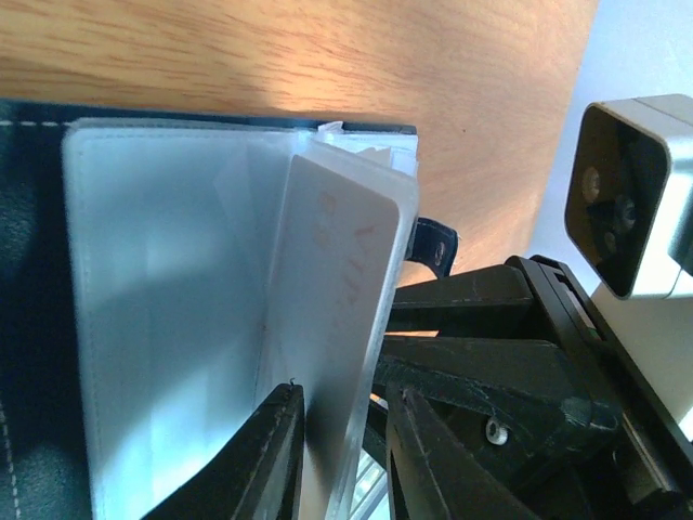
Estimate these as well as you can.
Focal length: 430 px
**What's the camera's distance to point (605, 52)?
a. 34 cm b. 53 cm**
b

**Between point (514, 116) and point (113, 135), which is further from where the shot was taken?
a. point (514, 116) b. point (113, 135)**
a

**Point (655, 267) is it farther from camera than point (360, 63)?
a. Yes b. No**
b

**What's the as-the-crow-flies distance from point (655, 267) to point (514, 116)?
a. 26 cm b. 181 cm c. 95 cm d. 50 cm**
a

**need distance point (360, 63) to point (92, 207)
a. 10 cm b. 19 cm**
a

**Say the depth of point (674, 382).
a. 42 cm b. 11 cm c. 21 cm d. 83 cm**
b

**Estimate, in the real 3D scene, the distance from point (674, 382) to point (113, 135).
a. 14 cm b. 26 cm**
a

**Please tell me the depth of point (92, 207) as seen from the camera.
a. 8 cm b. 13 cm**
a

